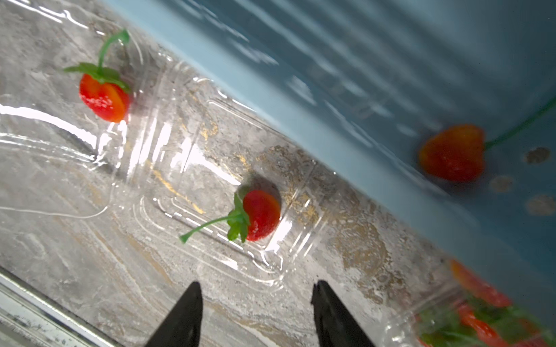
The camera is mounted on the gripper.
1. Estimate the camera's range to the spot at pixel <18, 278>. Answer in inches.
6.9in
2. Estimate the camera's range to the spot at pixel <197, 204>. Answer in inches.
5.5in
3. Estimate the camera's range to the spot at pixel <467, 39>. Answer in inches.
4.2in
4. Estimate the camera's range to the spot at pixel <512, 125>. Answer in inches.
4.6in
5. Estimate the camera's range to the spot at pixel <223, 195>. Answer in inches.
5.4in
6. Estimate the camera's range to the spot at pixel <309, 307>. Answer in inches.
6.3in
